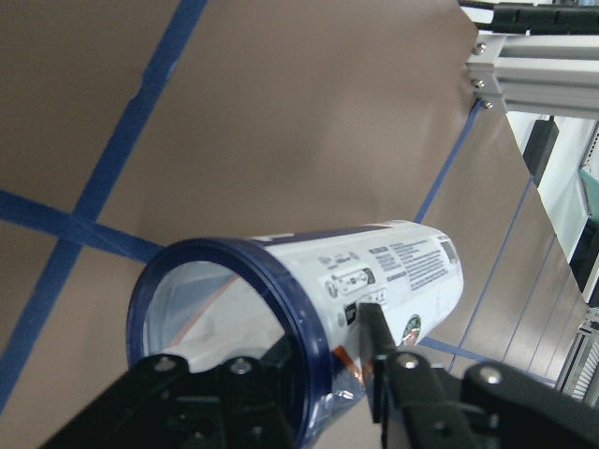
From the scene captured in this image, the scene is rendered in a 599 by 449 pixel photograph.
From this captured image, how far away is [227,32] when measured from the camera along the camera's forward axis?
0.621ft

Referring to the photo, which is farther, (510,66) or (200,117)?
(510,66)

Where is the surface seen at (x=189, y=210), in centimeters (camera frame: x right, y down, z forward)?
(-5.5, -0.6, 20.3)

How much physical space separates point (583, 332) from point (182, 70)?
1.39 meters

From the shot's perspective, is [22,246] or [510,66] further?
[510,66]

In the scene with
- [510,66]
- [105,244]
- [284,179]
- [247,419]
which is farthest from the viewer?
[510,66]

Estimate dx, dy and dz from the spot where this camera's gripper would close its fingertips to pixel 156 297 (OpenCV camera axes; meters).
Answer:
(-0.070, -0.009, 0.011)

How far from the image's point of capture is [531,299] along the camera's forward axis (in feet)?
2.38

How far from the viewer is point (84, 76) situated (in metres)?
0.15

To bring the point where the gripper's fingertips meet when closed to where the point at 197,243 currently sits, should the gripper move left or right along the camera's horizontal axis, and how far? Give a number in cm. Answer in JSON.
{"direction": "left", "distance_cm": 5.0}

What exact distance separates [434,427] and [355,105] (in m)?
0.21

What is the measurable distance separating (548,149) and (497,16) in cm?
50.0

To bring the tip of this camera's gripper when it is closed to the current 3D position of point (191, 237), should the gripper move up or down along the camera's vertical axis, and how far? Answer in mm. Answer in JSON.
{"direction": "up", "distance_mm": 32}

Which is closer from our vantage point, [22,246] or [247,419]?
[247,419]

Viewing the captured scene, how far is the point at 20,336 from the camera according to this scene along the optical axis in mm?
166

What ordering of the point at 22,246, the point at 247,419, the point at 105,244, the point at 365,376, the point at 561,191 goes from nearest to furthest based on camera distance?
the point at 247,419
the point at 365,376
the point at 22,246
the point at 105,244
the point at 561,191

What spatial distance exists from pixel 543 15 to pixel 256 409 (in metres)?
0.33

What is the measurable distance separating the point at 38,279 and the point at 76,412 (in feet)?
0.22

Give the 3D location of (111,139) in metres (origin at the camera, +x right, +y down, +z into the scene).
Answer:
(-0.075, -0.032, 0.168)

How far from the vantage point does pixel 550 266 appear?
754 millimetres

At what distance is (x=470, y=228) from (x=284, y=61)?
308mm

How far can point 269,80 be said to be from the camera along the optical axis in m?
0.21

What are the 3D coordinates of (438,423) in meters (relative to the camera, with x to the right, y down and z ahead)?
(0.025, 0.038, 0.082)

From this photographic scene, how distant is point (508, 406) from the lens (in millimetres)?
100

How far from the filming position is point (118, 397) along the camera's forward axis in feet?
0.33

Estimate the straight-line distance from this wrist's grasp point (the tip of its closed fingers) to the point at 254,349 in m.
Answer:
0.04

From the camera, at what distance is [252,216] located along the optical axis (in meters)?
0.23
